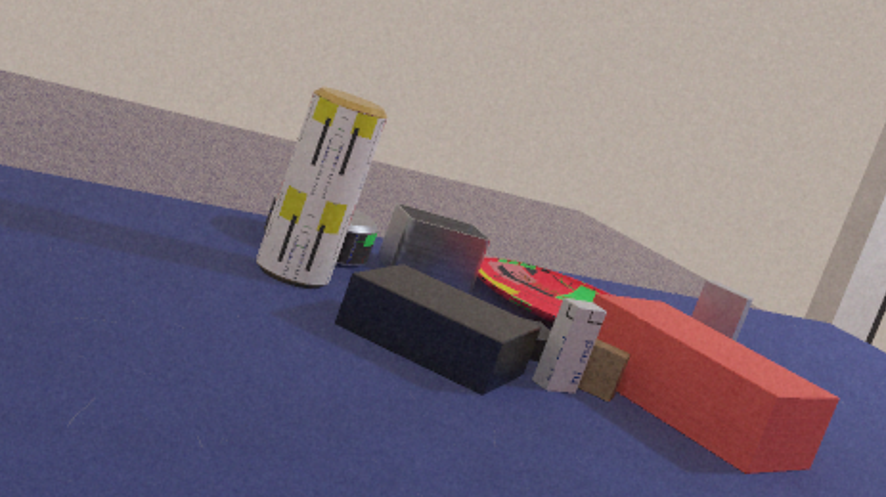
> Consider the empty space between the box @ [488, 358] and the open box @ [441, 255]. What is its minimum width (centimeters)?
11.3
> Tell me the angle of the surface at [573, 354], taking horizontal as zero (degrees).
90
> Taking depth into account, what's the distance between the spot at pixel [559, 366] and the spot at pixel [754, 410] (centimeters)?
13.1
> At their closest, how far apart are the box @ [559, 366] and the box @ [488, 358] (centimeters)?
0.8
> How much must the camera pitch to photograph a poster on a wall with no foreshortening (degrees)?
12
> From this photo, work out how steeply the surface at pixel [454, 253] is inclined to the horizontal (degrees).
90
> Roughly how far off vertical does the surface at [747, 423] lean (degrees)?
0
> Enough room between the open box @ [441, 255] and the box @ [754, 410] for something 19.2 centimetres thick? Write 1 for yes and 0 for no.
0
